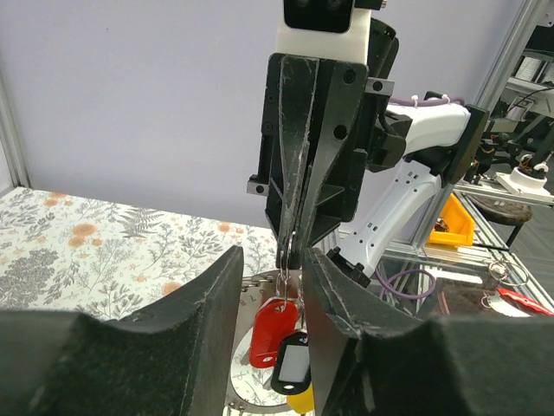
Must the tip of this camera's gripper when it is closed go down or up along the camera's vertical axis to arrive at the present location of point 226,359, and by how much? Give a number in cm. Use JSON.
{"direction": "down", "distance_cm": 2.7}

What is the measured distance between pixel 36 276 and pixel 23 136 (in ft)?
1.331

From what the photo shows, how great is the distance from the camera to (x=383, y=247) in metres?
0.530

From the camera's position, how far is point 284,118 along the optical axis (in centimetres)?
19.3

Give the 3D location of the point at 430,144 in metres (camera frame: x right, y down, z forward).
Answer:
(0.205, -0.092, 0.453)

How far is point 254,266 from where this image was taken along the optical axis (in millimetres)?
712

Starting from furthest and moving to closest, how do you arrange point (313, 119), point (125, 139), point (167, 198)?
point (167, 198)
point (125, 139)
point (313, 119)

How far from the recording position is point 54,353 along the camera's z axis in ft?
0.102

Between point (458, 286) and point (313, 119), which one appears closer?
point (313, 119)

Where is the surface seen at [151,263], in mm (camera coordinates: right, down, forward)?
(-254, 102, 670)

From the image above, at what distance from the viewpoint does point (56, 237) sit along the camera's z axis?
0.685 m

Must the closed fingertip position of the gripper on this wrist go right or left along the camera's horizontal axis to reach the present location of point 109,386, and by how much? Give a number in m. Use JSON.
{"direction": "left", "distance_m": 0.016}

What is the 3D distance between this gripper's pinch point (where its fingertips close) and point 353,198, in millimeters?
98

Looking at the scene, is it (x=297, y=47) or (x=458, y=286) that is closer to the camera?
(x=297, y=47)

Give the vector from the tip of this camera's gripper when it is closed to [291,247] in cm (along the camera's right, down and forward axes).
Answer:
(1.0, -0.2, 1.4)

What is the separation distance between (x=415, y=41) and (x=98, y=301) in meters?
0.756

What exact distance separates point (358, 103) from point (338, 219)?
7.6 cm

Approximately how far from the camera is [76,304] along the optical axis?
0.560 m

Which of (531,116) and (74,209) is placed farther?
(531,116)

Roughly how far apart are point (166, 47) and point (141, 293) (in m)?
0.489

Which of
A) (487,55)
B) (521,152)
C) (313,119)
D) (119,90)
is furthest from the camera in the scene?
(521,152)

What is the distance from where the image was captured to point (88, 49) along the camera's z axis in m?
0.692

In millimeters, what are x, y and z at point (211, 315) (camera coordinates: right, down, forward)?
(-16, 25, 81)

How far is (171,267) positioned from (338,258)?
337 mm

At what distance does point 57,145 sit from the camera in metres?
0.806

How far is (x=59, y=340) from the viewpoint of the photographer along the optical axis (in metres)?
0.032

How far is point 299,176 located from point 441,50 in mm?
639
